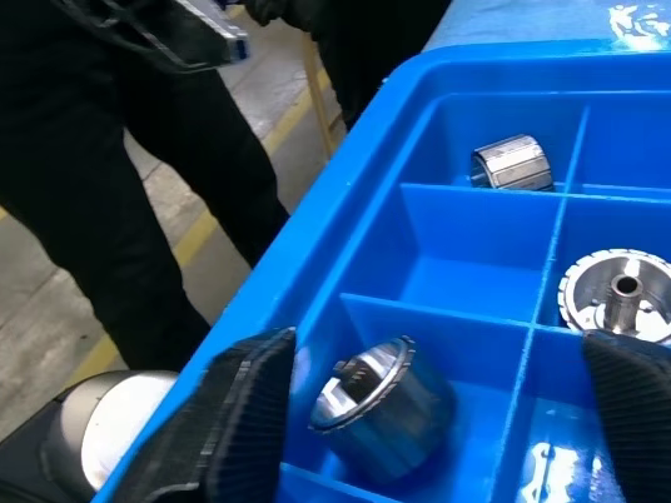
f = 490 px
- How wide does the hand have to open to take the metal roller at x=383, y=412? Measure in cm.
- 3.3 cm
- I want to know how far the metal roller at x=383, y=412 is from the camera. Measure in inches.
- 4.8 in
